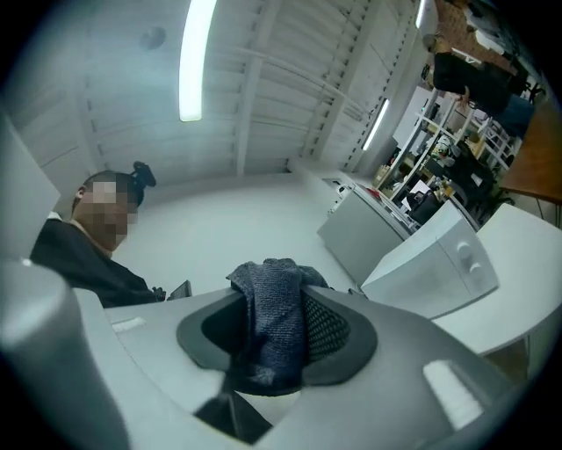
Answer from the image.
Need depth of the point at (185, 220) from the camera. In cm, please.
102.0
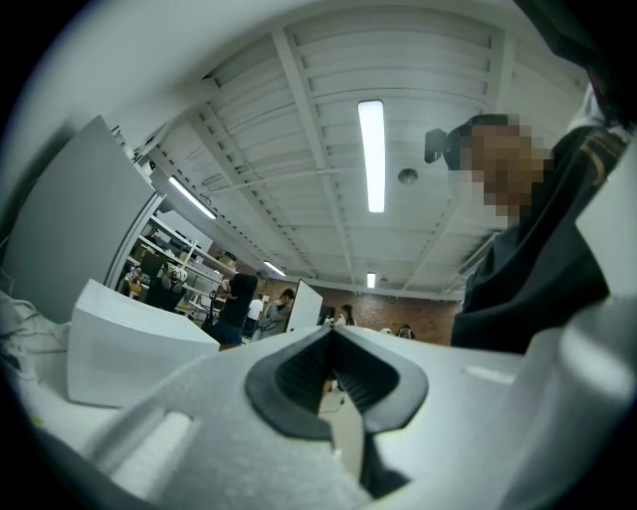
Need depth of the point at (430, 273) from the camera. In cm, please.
333.7
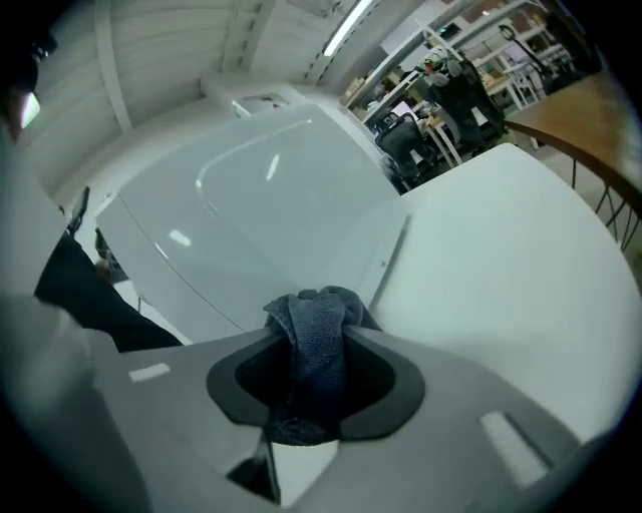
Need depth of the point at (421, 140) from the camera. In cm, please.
120.4
